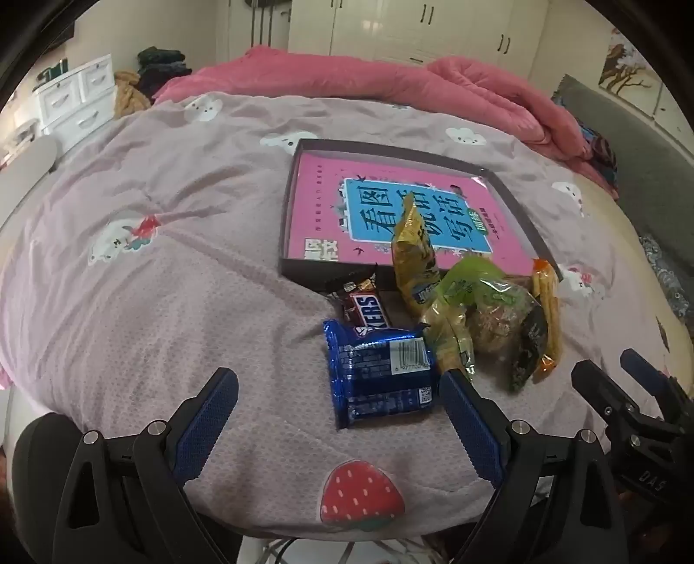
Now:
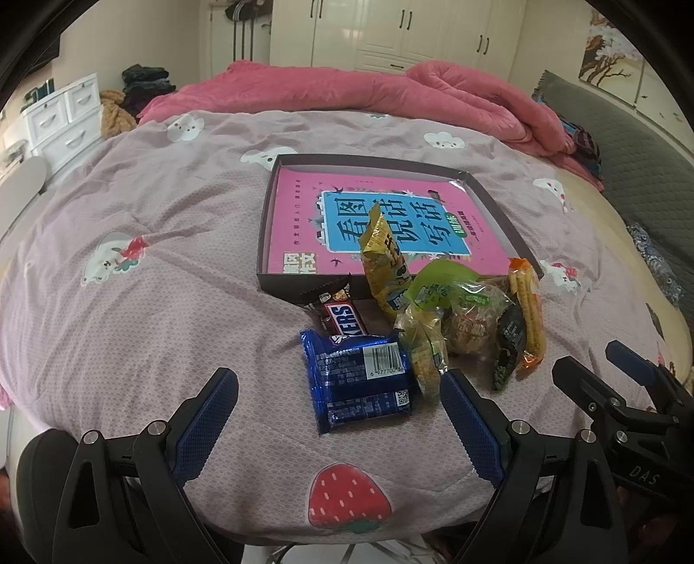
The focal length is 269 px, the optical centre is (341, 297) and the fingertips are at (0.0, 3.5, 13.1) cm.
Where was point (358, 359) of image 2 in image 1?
[383, 353]
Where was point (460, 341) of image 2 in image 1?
[483, 339]
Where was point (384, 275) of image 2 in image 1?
[412, 267]
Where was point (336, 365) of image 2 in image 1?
[361, 358]
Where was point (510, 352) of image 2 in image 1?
[532, 354]
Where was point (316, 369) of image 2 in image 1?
[338, 362]
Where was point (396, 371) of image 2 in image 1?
[421, 367]
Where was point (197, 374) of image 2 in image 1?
[209, 361]
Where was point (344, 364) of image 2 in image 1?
[369, 357]
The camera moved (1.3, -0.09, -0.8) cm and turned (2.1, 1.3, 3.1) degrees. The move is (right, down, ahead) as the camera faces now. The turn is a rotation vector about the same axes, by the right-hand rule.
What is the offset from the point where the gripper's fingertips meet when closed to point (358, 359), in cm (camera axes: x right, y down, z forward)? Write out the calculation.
In image 1: (383, 353)
Lens distortion: small
Without the rotation = (383, 353) rotated by (-2.1, -1.3, -3.1) degrees = (380, 361)
Shift in x = 380 − 358 = 22 px
Pixels from centre = 380 − 341 = 39 px
Depth = (focal length × move right − pixels from centre × move ahead) ÷ shift = (269 × 1.3 − 39 × (-0.8)) ÷ 22 = (349.7 − (-31.2)) ÷ 22 = 380.9 ÷ 22 = 17.3 cm
Right of the camera = (x − centre x) × depth ÷ focal length = (358 − 341) × 17.3 ÷ 269 = 1.1 cm
Down from the camera = (y − centre y) × depth ÷ focal length = (359 − 297) × 17.3 ÷ 269 = 4.0 cm
From the fingertips = (right, down, depth) − fingertips = (1.1, 4.0, 17.3) − (0.0, 3.5, 13.1) = (1.1, 0.5, 4.2) cm
Is that point where the fingertips would close? no
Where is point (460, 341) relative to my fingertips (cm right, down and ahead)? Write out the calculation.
In image 1: (483, 339)
Lens distortion: too large to triangulate
Estimated depth ≈ 18.6 cm
Right of the camera ≈ 9.0 cm
Down from the camera ≈ 3.3 cm
From the fingertips = (right, down, depth) − fingertips = (9.0, 3.3, 18.6) − (0.0, 3.5, 13.1) = (9.0, -0.2, 5.5) cm
Is that point where the fingertips would close? no
